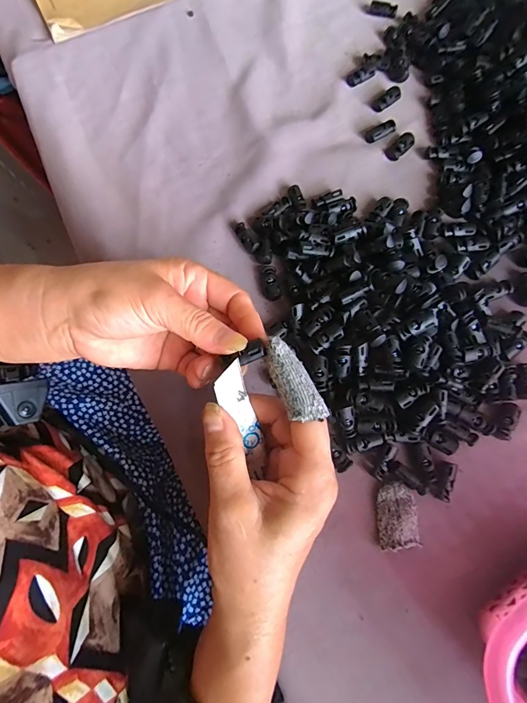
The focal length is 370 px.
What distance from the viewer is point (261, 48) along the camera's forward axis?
37.7cm

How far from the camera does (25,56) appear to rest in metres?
0.379

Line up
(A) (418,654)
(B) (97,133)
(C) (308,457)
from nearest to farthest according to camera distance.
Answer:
1. (C) (308,457)
2. (A) (418,654)
3. (B) (97,133)

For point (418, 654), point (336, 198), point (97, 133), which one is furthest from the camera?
point (97, 133)

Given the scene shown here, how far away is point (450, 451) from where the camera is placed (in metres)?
0.270

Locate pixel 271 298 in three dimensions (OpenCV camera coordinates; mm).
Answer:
(7, -44, 304)

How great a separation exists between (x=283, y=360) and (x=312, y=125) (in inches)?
10.19

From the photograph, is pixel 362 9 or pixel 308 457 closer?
pixel 308 457

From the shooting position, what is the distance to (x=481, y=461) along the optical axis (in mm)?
276

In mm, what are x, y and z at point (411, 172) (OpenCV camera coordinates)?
(136, -164, 339)

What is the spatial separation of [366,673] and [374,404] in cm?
17.6

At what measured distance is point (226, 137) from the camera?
354 mm

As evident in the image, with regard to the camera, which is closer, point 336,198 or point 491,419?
point 491,419

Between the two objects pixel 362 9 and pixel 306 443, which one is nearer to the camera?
pixel 306 443

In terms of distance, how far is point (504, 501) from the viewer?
26.9cm

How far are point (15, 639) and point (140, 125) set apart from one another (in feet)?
1.300

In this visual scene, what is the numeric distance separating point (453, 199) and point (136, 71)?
1.086 feet

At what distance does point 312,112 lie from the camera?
35.7 centimetres

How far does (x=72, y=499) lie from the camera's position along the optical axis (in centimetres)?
26.4

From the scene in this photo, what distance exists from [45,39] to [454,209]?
0.455 meters

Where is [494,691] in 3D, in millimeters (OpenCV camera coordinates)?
(109, 160, 175)

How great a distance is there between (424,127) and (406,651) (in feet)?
1.408

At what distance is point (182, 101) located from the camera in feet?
1.183
